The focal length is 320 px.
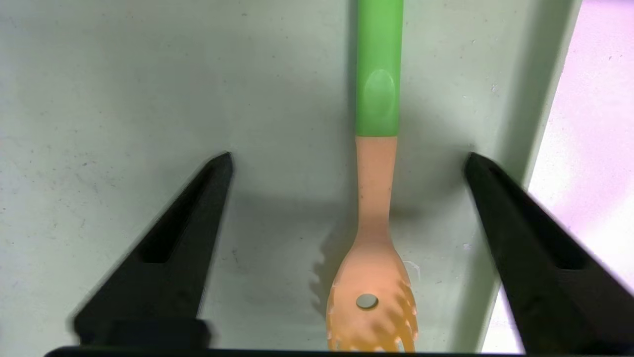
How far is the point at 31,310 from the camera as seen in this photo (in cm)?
14.9

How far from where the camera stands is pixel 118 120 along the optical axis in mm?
122

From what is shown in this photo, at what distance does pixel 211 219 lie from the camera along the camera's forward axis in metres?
0.100

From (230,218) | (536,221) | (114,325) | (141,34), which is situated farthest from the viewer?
(230,218)

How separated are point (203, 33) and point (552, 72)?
12.0 cm

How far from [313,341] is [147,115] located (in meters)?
0.123

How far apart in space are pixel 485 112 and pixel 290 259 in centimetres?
9.7

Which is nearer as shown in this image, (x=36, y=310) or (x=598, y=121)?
(x=598, y=121)

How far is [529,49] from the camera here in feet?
0.366

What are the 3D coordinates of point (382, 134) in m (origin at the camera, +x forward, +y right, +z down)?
(0.110, 0.022, -0.016)

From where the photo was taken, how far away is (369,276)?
0.413 ft

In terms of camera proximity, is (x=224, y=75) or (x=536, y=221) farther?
(x=224, y=75)

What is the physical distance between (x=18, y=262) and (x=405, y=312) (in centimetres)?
17.0

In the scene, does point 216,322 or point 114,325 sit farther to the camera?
point 216,322

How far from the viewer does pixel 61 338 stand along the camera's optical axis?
0.154 m

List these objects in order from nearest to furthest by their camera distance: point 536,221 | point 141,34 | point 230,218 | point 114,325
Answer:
point 114,325 → point 536,221 → point 141,34 → point 230,218

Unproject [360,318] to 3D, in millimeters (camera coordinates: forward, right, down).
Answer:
(130, 16, 56)

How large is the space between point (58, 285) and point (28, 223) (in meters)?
0.031

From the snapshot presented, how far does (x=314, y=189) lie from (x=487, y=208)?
6.2 centimetres

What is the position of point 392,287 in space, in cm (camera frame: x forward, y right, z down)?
(12.7, 2.9, 4.2)

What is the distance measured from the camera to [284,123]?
12.2 cm

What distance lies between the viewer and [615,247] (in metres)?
0.138

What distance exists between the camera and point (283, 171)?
128 millimetres
